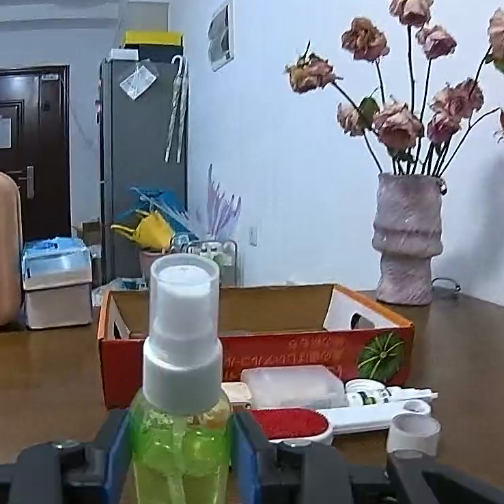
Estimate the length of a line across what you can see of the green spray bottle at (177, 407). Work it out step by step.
Physical span ~ 2.7 cm
Opposite edges: (131, 407), (230, 409)
Span in the image = sqrt((230 - 131)**2 + (409 - 407)**2) = 99 px
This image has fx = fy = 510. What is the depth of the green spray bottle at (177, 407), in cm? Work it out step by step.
Depth = focal length * physical span / span in the image = 510 * 2.7 / 99 = 13.9 cm
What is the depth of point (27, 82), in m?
4.543
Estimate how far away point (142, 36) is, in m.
3.204
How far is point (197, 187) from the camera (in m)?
3.089
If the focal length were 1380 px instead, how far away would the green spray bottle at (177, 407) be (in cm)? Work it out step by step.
Depth = focal length * physical span / span in the image = 1380 * 2.7 / 99 = 37.6 cm
